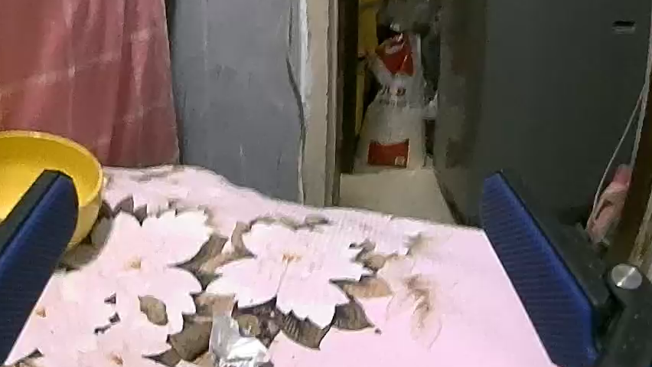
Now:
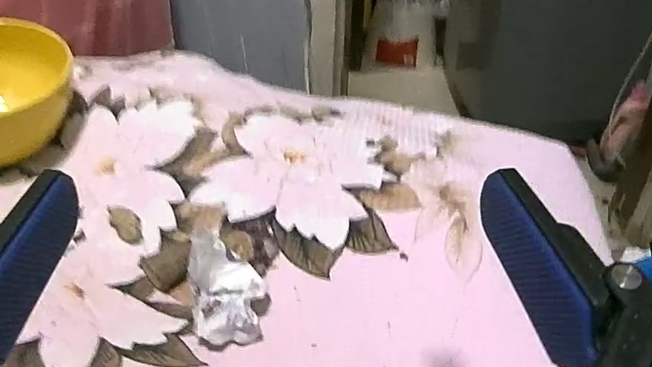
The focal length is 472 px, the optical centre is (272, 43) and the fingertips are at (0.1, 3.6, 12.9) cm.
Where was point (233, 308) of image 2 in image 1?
out of view
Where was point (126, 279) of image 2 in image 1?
[157, 351]
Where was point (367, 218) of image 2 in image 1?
[349, 304]
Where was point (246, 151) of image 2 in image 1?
[252, 253]
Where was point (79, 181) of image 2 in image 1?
[109, 274]
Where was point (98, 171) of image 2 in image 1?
[127, 267]
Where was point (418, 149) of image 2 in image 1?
[392, 250]
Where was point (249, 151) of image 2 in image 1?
[254, 253]
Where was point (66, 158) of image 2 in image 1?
[97, 255]
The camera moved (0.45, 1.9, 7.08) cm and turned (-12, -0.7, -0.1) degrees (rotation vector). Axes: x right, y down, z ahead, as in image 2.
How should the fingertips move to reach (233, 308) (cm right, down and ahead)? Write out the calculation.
Same point in image 1: out of view, so can't triangulate
Depth: about 17.8 cm
Right of the camera: about -1.7 cm
Down from the camera: about 11.3 cm
From the fingertips = (right, down, depth) - fingertips = (-1.7, 11.3, 17.8) - (0.1, 3.6, 12.9) = (-1.8, 7.7, 4.9) cm
If I closed now, would that point be between the fingertips? no
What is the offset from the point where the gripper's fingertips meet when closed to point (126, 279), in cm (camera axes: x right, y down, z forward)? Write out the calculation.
Same point in image 1: (157, 351)
Lens distortion: too large to triangulate
Depth: about 21.1 cm
Right of the camera: about -7.5 cm
Down from the camera: about 12.0 cm
From the fingertips = (right, down, depth) - fingertips = (-7.5, 12.0, 21.1) - (0.1, 3.6, 12.9) = (-7.6, 8.4, 8.2) cm
If I closed now, would that point be between the fingertips? no
